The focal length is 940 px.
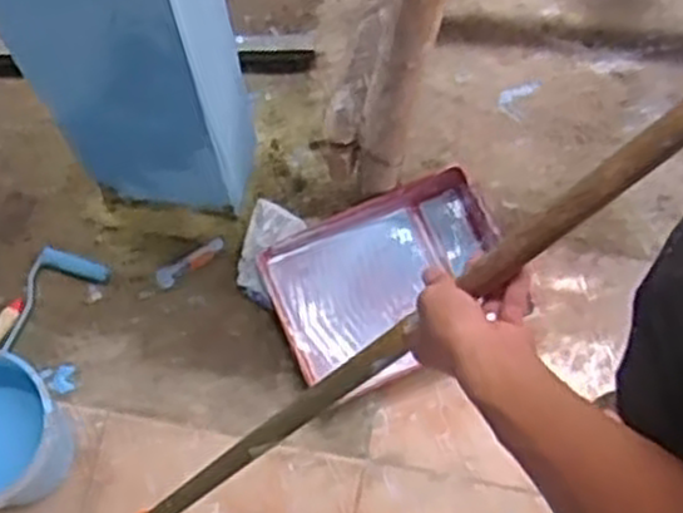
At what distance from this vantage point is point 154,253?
1.60 m

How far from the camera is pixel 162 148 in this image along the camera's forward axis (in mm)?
1355

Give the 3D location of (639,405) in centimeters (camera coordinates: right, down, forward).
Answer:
(17.8, 8.9, 56.6)

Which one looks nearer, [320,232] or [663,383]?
[663,383]

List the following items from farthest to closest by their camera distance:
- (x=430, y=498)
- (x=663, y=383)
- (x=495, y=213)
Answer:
(x=495, y=213), (x=430, y=498), (x=663, y=383)

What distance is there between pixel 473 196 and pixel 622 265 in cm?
26.6

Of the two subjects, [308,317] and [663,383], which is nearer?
[663,383]

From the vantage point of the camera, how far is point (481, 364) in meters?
0.60

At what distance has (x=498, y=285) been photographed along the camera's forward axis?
0.71 meters

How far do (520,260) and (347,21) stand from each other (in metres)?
1.10

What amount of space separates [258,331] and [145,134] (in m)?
0.37

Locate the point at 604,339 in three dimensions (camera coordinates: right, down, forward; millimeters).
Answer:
(425, 134, 1530)

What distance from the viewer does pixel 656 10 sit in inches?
68.02

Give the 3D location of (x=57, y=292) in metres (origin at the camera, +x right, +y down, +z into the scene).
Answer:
(-0.471, 0.060, 1.549)

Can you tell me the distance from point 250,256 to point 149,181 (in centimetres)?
21.9

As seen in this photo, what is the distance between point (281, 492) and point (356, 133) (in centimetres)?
55.5

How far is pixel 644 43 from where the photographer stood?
171.6 cm

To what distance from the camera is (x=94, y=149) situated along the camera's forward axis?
51.70 inches

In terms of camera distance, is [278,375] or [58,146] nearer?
[278,375]

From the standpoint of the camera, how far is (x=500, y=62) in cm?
170.0

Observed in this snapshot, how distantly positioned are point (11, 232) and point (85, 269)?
0.462 ft

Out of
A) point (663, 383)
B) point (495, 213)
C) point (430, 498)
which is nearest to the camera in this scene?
point (663, 383)

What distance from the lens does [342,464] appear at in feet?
4.75
